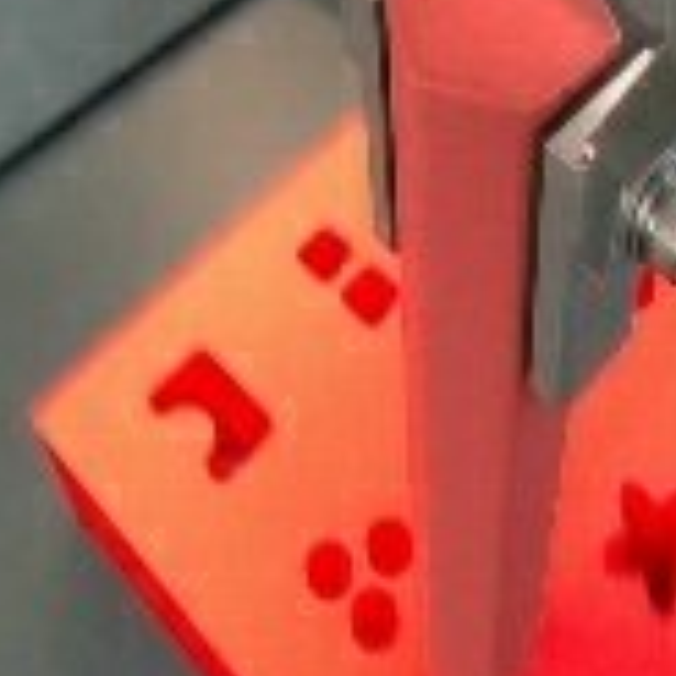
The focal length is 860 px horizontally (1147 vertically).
Question: How far do you reckon pixel (x=52, y=195) is from pixel (x=195, y=343) in centimetres?
Answer: 15.9 centimeters

Question: checking depth order, pixel (x=283, y=612) or pixel (x=74, y=272) nearer the camera?
Answer: Pixel (x=283, y=612)

Question: If you measured straight from pixel (x=283, y=618) to pixel (x=123, y=491) with a ruler, what would you get in centimetres?
Answer: 6.6 centimeters

Question: Who's closer to the camera, pixel (x=195, y=343) or pixel (x=52, y=195)?
Answer: Pixel (x=195, y=343)

Question: depth from camera for pixel (x=524, y=338)
In centimetres, please.
Answer: 14.3 centimeters

Question: What's the distance from my viewpoint to pixel (x=123, y=491) in centimetres?
Answer: 29.6 centimeters

Question: What's the camera's distance to pixel (x=283, y=618) in centimetres?
Answer: 26.7 centimeters

